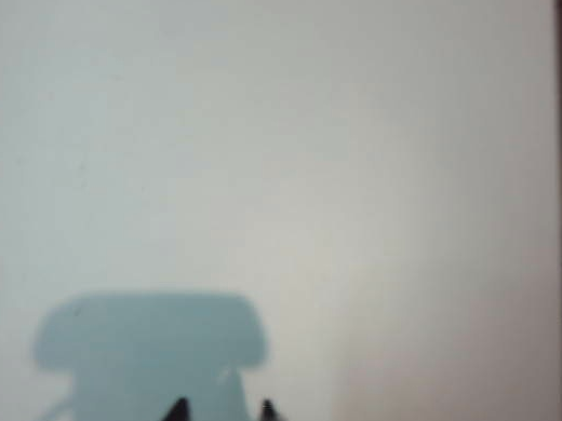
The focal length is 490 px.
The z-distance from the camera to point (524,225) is 205 millimetres.
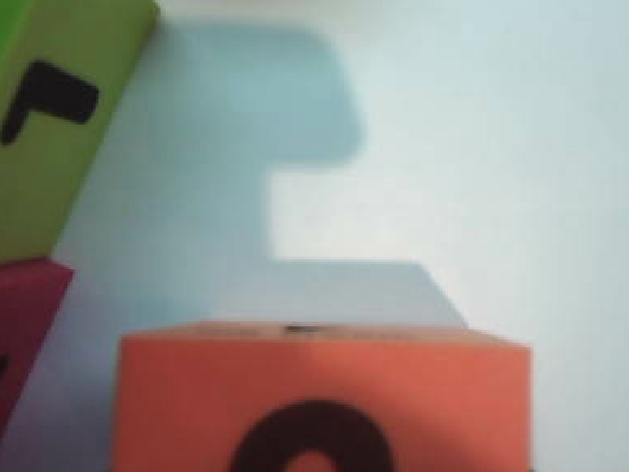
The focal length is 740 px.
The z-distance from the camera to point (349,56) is 140 millimetres.
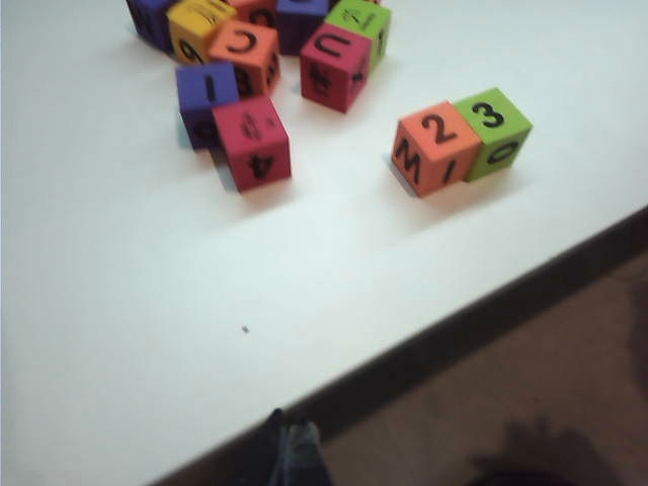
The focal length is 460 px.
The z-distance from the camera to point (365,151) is 432 millimetres.
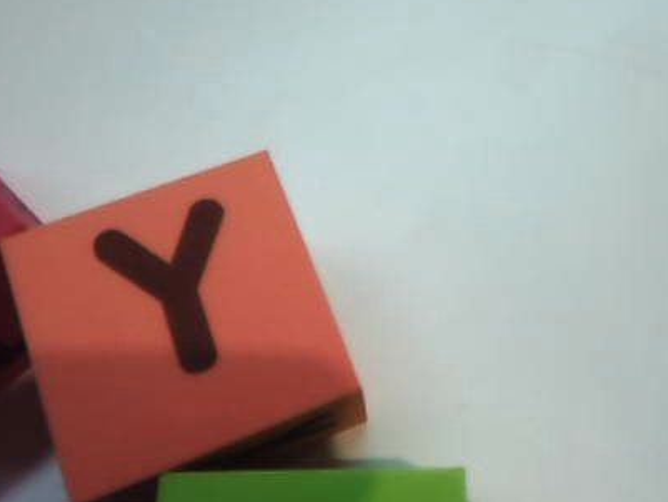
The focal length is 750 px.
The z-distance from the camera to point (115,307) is 138 millimetres.
